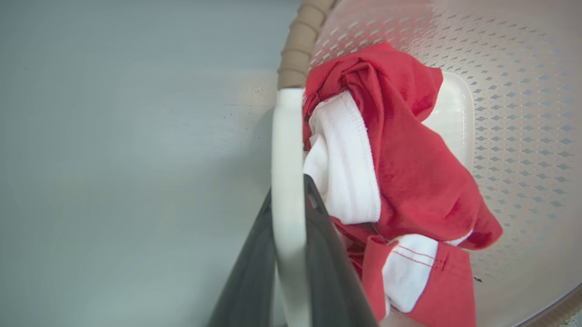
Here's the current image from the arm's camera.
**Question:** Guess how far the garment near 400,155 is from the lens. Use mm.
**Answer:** 135 mm

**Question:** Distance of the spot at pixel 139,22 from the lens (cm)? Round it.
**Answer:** 19 cm

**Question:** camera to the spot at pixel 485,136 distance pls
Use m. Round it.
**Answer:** 0.25 m

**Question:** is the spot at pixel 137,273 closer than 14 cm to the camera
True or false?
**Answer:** false

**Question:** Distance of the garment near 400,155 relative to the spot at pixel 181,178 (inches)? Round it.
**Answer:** 8 in

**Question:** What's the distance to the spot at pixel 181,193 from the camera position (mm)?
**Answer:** 218 mm

